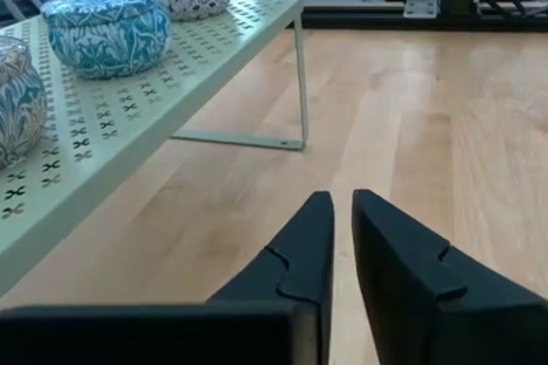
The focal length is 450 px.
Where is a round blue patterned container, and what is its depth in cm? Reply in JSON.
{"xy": [107, 21], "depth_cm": 21.2}
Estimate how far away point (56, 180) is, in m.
0.148
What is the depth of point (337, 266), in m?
0.283
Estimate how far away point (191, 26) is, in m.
0.305
